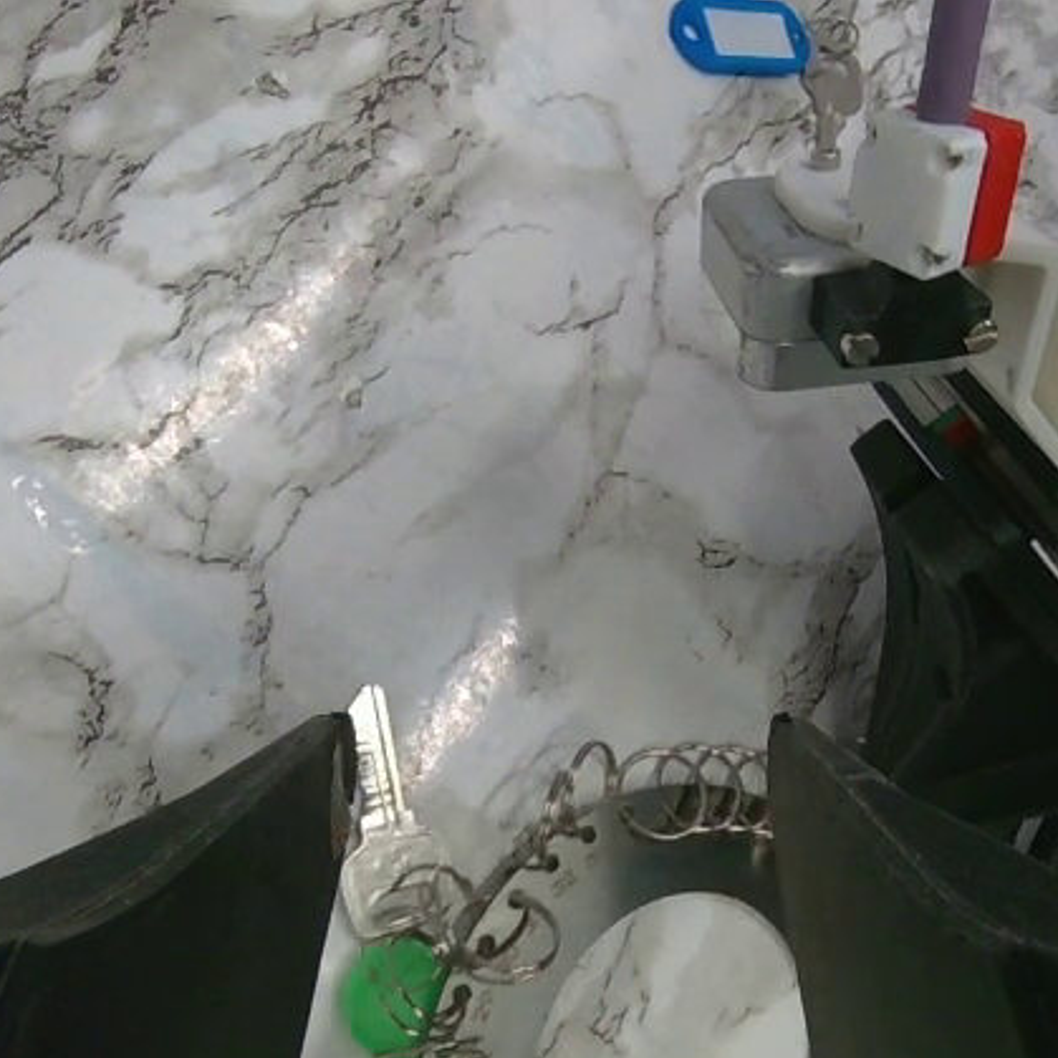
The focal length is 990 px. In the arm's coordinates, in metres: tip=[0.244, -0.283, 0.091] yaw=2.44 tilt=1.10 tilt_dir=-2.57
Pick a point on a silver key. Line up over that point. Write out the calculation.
Silver key: pixel (395, 862)
Going straight down, the gripper lands at: (396, 748)
Offset right in the image: about 0.000 m
Offset up in the image: about -0.025 m
Image right, in the arm's axes = (cos(yaw), sin(yaw)) = (cos(2.44), sin(2.44)) = (-0.764, 0.645)
Image up, in the arm's axes = (-sin(yaw), cos(yaw)) = (-0.645, -0.764)
Move = offset right * image right + offset up * image up = 0.000 * (-0.764, 0.645) + (-0.025) * (-0.645, -0.764) = (0.016, 0.019) m
Goal = tip + move = (0.244, -0.283) + (0.016, 0.019) = (0.260, -0.264) m
Distance to move = sqrt(0.016^2 + 0.019^2) = 0.025 m
Lined up before the move (within 0.02 m)? 0.025 >= 0.02, so no
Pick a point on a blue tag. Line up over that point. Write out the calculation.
Blue tag: pixel (713, 41)
Going straight down, the gripper lands at: (396, 748)
Offset right in the image: about 0.083 m
Offset up in the image: about 0.196 m
Image right, in the arm's axes = (cos(yaw), sin(yaw)) = (cos(2.44), sin(2.44)) = (-0.764, 0.645)
Image up, in the arm's axes = (-sin(yaw), cos(yaw)) = (-0.645, -0.764)
Move = offset right * image right + offset up * image up = 0.083 * (-0.764, 0.645) + 0.196 * (-0.645, -0.764) = (-0.190, -0.096) m
Goal = tip + move = (0.244, -0.283) + (-0.190, -0.096) = (0.054, -0.379) m
Distance to move = sqrt((-0.190)^2 + (-0.096)^2) = 0.213 m
Lined up before the move (within 0.02 m)? 0.213 >= 0.02, so no
